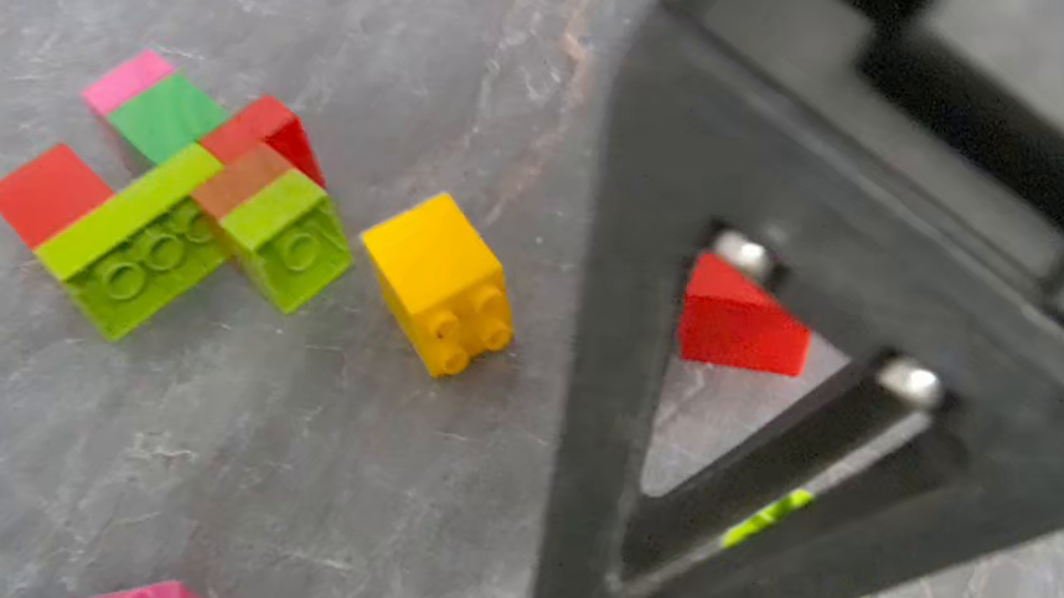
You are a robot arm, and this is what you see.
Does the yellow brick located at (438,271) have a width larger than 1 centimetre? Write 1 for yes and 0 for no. 1
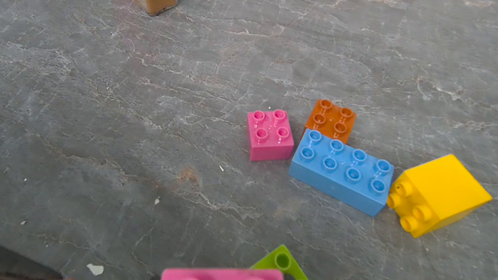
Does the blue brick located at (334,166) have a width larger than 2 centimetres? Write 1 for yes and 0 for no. 1
